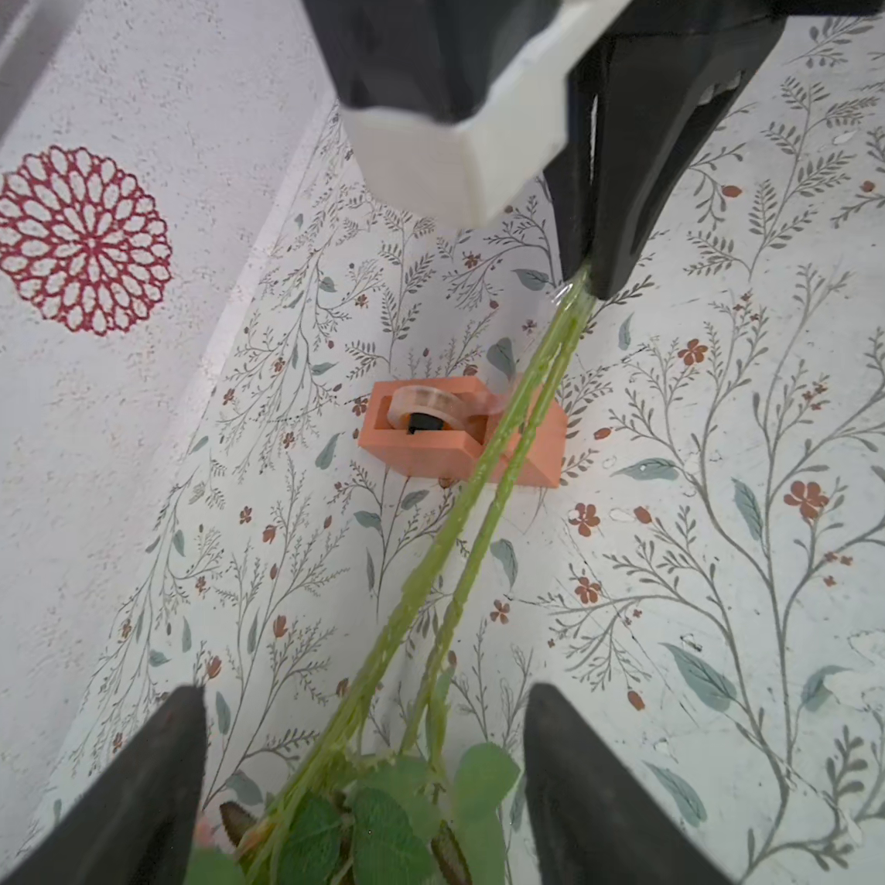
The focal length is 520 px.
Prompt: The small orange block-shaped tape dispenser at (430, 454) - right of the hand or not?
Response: Yes

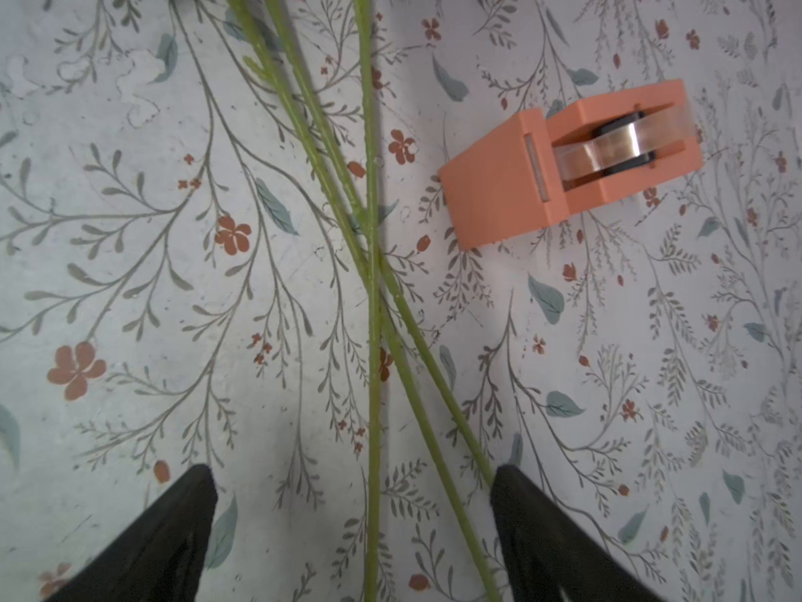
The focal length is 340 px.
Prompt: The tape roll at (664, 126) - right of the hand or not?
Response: Yes

